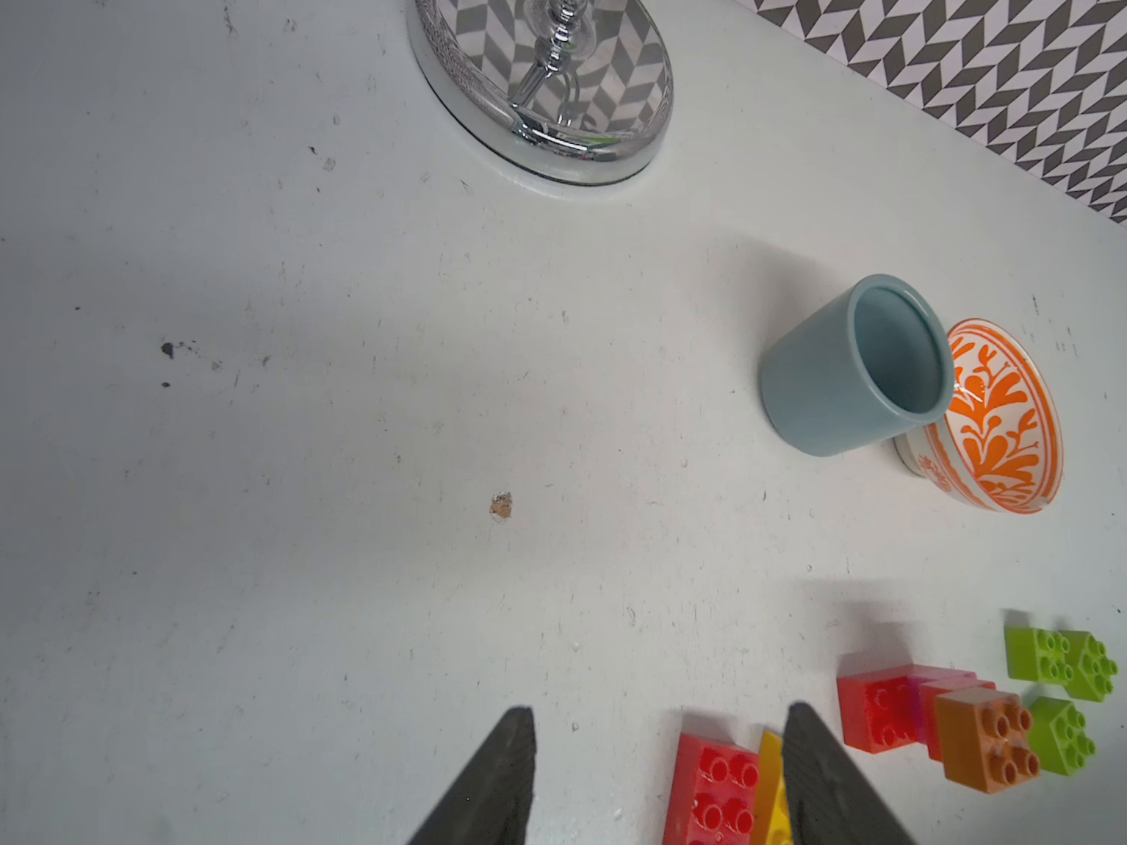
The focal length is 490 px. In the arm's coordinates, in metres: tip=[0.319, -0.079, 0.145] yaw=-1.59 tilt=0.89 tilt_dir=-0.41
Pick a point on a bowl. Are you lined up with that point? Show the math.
Bowl: at (986, 451)
Spot straight below the gripper: (505, 663)
Error right in the picture ≈ 0.315 m
Error up in the picture ≈ 0.121 m
Picture right, in the arm's axes = (cos(yaw), sin(yaw)) = (cos(-1.59), sin(-1.59)) = (-0.019, -1.000)
Picture up, in the arm's axes = (-sin(yaw), cos(yaw)) = (1.000, -0.019)
Move = error right × picture right + error up × picture up = 0.315 × (-0.019, -1.000) + 0.121 × (1.000, -0.019) = (0.115, -0.317) m
New position = tip + move = (0.319, -0.079) + (0.115, -0.317) = (0.434, -0.396) m
Distance to move = √(0.115² + (-0.317)²) = 0.337 m
Lined up (within 0.02 m)? 0.337 ≥ 0.02, so no
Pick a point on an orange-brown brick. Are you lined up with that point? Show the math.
Orange-brown brick: at (981, 718)
Spot straight below the gripper: (505, 663)
Error right in the picture ≈ 0.189 m
Error up in the picture ≈ -0.020 m
Picture right, in the arm's axes = (cos(yaw), sin(yaw)) = (cos(-1.59), sin(-1.59)) = (-0.019, -1.000)
Picture up, in the arm's axes = (-sin(yaw), cos(yaw)) = (1.000, -0.019)
Move = error right × picture right + error up × picture up = 0.189 × (-0.019, -1.000) + (-0.020) × (1.000, -0.019) = (-0.024, -0.189) m
New position = tip + move = (0.319, -0.079) + (-0.024, -0.189) = (0.295, -0.268) m
Distance to move = √((-0.024)² + (-0.189)²) = 0.191 m
Lined up (within 0.02 m)? 0.191 ≥ 0.02, so no
